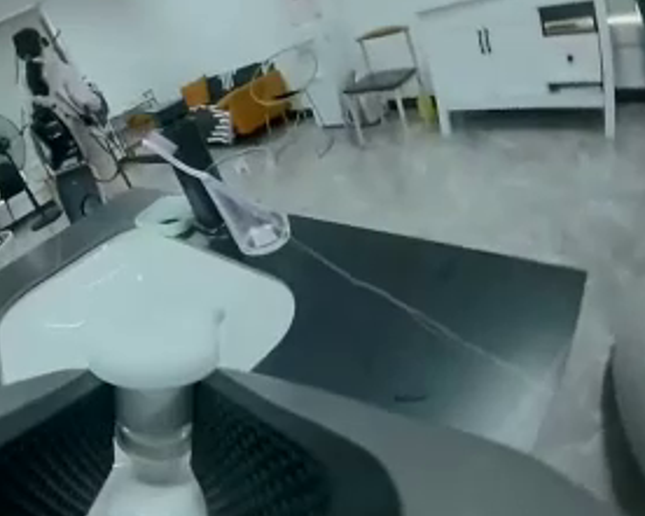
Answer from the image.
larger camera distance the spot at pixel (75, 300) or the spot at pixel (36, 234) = spot at pixel (36, 234)
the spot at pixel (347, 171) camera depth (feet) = 7
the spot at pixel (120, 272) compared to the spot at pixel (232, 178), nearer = spot at pixel (120, 272)
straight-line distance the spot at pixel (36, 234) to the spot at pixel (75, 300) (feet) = 10
